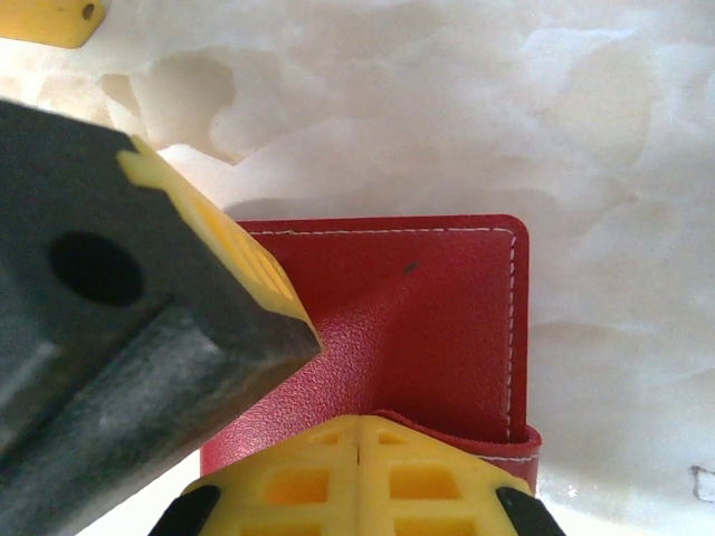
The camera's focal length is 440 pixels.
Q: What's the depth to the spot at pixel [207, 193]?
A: 11.6 cm.
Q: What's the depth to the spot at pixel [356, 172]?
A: 10.7 cm.
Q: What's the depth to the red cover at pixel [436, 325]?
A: 9.3 cm.
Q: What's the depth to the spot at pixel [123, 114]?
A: 11.9 cm.
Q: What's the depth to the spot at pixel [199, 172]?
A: 11.6 cm.
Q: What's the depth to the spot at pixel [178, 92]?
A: 11.5 cm.
